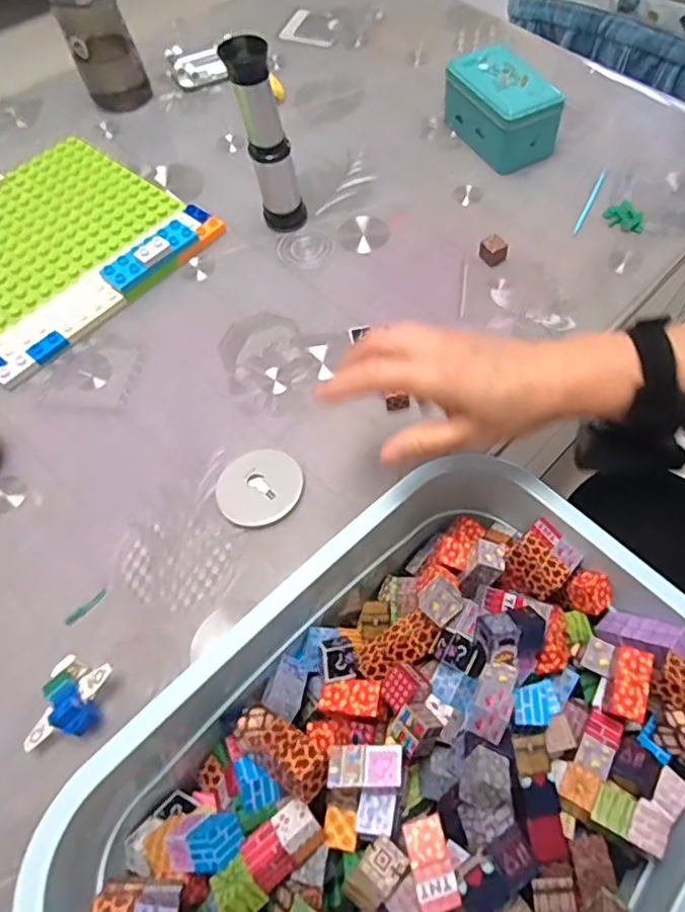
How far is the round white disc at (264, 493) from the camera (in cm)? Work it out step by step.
Opposite edges: (213, 489), (303, 489)
True size ≈ 7.2 cm
Size in the image = 303 − 213 = 90 px
Focal length ≈ 610 px
Distance = focal length × true size ÷ size in the image = 610 × 7.2 ÷ 90 = 48.8 cm
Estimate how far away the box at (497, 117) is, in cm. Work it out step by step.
Opposite edges: (500, 44), (500, 174)
True size ≈ 14.8 cm
Size in the image = 174 − 44 = 130 px
Distance = focal length × true size ÷ size in the image = 610 × 14.8 ÷ 130 = 69.4 cm
